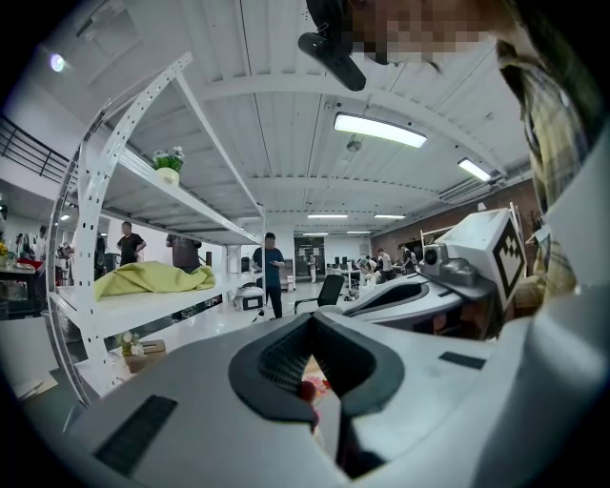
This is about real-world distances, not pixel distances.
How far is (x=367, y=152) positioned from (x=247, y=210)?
7.009 feet

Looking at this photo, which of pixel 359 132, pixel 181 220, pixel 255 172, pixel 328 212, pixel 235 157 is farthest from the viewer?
pixel 328 212

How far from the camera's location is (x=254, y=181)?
2.790 metres

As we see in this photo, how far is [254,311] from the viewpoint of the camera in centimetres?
150.0

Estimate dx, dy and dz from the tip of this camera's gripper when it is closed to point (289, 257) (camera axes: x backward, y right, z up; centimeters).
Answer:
(-466.3, -62.6, -34.8)

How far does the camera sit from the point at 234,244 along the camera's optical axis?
1.912m

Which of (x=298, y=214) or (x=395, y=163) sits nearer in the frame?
(x=395, y=163)

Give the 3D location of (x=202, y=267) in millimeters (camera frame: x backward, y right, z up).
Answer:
(-692, -581, -119)

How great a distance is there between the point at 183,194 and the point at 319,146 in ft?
7.061

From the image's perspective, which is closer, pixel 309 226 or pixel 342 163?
pixel 342 163

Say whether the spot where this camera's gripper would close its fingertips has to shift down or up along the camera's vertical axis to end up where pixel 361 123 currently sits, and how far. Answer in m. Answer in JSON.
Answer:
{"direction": "up", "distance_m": 1.333}

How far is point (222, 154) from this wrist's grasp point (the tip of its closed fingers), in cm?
106.1

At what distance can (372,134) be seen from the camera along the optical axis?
52.22 inches

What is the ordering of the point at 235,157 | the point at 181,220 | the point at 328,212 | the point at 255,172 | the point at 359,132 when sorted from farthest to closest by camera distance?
the point at 328,212, the point at 255,172, the point at 235,157, the point at 359,132, the point at 181,220

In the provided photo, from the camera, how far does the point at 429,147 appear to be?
171.6cm

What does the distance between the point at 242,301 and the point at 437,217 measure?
5.874m

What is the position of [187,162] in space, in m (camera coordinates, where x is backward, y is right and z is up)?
(-0.766, -0.856, 0.594)

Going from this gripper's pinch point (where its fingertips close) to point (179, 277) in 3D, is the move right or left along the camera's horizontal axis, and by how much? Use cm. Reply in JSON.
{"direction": "left", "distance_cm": 63.6}

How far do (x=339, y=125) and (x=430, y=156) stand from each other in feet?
6.839

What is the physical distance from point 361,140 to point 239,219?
225.4cm

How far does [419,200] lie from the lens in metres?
3.735

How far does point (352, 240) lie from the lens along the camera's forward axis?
16.979 ft

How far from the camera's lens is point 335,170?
8.649ft

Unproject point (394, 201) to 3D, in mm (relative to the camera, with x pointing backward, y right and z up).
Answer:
(-3961, 2650, 1364)

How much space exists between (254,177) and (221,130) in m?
1.313

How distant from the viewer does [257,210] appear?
1.820m

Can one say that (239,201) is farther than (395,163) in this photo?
No
